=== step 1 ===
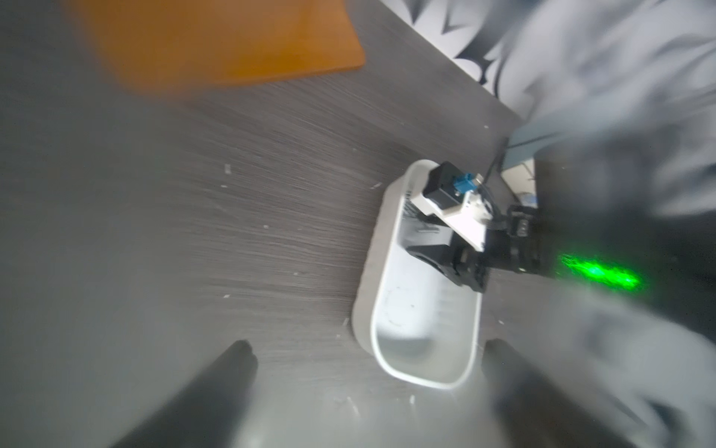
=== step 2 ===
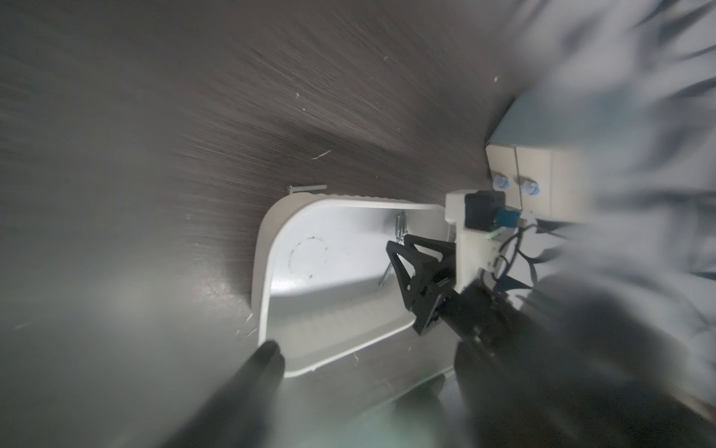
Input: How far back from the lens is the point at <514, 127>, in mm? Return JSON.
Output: {"result_mm": 436}
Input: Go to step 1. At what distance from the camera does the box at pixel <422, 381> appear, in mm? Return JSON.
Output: {"result_mm": 269}
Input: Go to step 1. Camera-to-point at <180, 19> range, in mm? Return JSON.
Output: {"result_mm": 258}
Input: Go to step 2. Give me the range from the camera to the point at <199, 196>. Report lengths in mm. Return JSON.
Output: {"result_mm": 198}
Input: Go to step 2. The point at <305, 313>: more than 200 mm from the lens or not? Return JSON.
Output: {"result": true}
